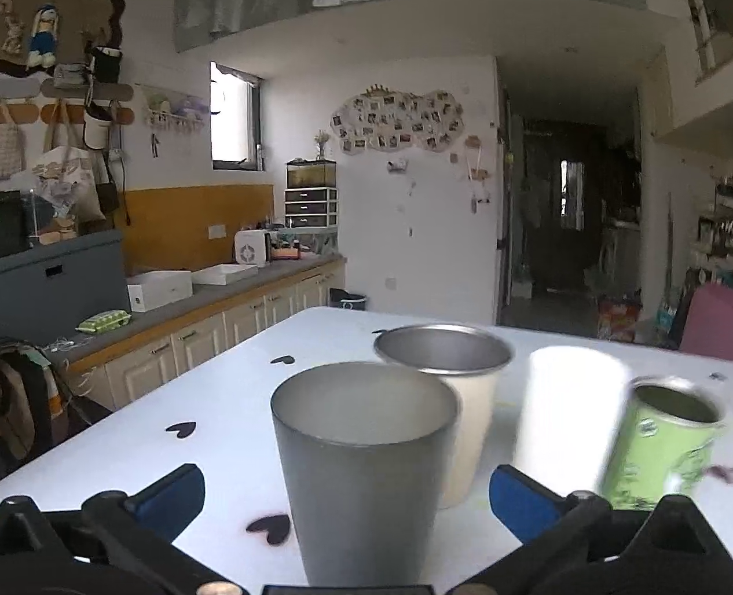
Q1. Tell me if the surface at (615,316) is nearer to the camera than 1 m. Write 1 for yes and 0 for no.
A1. 0

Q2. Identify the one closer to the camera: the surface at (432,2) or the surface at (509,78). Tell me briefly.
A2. Looks like the surface at (432,2).

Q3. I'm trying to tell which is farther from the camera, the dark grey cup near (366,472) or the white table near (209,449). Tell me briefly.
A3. the white table

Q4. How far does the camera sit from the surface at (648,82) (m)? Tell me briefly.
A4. 2.04 m.

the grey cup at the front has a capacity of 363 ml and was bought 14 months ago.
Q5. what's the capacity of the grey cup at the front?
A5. 363 ml

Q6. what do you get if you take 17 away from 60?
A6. 43

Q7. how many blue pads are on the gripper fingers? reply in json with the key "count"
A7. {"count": 2}

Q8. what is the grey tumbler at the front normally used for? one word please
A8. drinking

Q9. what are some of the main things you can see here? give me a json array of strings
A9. ["grey cup", "cream metal cup", "white cylinder", "green can", "white table", "window", "wall photos", "cabinets", "hanging bags"]

